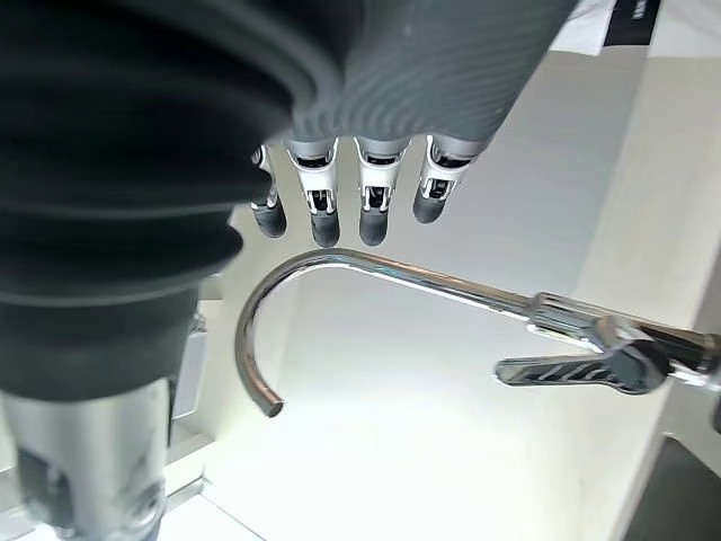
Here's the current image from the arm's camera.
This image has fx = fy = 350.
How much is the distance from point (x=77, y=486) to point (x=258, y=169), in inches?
Around 2.4 inches.
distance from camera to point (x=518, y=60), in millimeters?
Around 61 millimeters.
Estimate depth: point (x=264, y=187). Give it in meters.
Around 0.067 meters.
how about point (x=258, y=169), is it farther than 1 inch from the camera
Yes.
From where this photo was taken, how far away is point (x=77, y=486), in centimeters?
Around 5.7 centimeters.
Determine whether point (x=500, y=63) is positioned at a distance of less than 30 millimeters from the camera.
No.
